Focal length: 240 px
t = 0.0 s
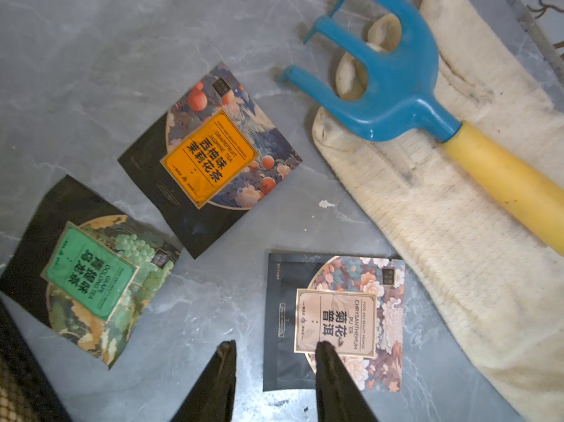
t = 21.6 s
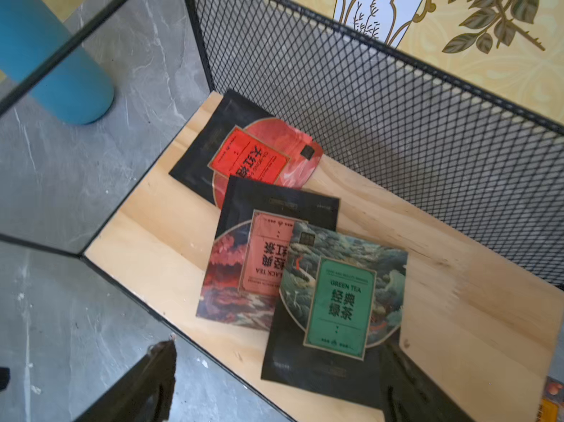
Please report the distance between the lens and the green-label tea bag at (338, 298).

It's roughly 151mm from the lens.

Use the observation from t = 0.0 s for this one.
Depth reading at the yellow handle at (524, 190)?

Depth: 139mm.

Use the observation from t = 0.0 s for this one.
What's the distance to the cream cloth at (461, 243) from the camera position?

Looks like 160mm.

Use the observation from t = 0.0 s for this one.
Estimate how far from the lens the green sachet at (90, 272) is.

I'd say 150mm.

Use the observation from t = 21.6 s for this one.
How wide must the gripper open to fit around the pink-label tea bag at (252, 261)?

It's about 27mm across.

